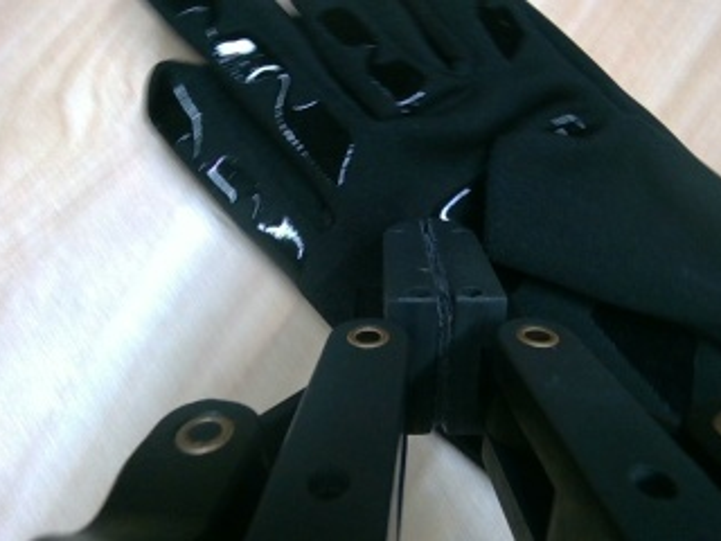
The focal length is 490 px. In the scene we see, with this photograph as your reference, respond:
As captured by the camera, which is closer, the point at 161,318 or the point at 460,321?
the point at 460,321

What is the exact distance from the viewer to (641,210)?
0.111 metres

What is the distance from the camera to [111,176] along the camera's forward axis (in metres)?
0.118

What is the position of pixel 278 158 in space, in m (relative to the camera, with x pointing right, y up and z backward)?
(-0.018, 0.024, -0.108)

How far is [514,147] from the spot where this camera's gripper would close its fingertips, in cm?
3.7

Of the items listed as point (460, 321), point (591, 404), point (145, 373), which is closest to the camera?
point (591, 404)

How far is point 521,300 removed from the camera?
0.105m

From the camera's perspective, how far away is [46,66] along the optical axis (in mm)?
124

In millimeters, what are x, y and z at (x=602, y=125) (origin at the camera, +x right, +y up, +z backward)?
(60, 36, -117)

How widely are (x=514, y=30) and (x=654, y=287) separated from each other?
3.00 inches

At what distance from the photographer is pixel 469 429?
87 mm

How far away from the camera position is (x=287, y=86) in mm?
113

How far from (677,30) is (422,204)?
10.6cm

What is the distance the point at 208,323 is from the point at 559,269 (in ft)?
0.258

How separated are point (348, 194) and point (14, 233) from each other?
0.247ft

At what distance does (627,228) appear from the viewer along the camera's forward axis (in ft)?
0.355

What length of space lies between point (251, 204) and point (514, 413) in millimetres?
78

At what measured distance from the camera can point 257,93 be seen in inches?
4.43

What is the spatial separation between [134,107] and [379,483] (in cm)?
11.2

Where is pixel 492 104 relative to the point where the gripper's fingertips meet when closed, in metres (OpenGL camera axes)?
(0.015, 0.043, -0.008)

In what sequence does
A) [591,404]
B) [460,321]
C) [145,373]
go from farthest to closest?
[145,373] > [460,321] > [591,404]

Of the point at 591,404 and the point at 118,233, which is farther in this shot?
the point at 118,233

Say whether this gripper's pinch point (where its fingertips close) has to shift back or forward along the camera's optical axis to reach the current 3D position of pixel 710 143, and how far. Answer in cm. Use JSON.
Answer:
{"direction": "forward", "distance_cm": 2.2}

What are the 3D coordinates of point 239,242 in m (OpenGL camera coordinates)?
(-0.028, 0.007, -0.116)

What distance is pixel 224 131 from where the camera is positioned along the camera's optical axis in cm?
11.6

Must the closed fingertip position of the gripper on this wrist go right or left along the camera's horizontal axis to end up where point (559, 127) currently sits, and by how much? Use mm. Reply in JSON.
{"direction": "right", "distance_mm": 32}

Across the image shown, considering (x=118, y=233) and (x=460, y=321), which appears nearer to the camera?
(x=460, y=321)
